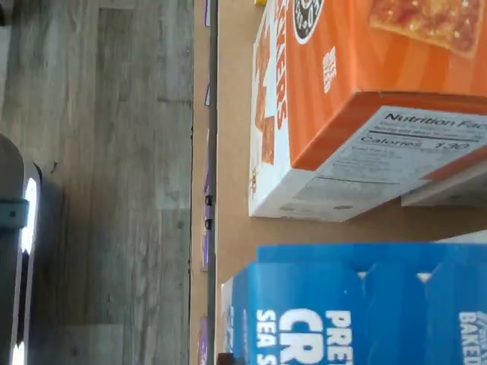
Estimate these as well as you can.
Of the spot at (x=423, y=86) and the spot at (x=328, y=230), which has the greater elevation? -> spot at (x=423, y=86)
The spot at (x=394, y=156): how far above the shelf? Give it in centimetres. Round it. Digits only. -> 16
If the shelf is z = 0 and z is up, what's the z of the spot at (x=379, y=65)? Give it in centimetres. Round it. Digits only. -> 21
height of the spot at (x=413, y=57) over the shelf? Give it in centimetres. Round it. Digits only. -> 21
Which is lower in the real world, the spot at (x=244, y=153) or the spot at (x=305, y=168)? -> spot at (x=244, y=153)
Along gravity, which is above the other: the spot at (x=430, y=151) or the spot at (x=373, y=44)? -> spot at (x=373, y=44)
